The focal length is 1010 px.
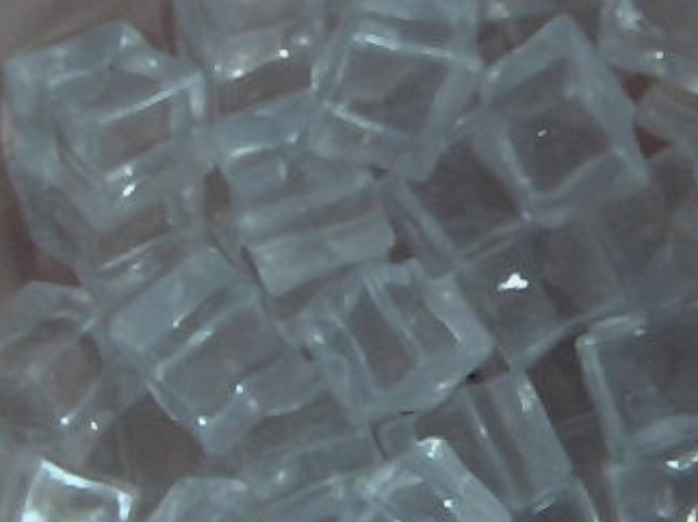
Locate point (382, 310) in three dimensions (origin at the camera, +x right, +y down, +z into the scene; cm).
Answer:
(0.5, 0.8, 16.2)

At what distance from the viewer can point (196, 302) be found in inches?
6.36

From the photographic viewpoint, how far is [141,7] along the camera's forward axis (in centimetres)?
15.4

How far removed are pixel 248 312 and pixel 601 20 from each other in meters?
0.071

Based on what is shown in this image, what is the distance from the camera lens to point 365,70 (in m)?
0.152

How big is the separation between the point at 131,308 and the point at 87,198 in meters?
0.019

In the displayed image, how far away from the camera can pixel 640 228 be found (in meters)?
0.157

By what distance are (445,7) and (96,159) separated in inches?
2.27

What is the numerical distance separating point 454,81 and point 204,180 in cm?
4.2

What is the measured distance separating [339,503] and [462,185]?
5.4 centimetres

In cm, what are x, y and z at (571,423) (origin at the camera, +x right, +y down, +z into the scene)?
(3.6, 2.6, 16.4)

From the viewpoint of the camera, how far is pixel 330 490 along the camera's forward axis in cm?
16.2

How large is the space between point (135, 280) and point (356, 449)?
44 mm

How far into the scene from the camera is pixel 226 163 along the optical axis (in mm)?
157

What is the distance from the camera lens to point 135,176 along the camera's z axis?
0.512ft

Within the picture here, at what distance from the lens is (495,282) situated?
0.162 metres

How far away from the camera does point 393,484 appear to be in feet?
0.526

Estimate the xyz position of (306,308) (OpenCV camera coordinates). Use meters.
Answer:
(-0.007, 0.007, 0.162)
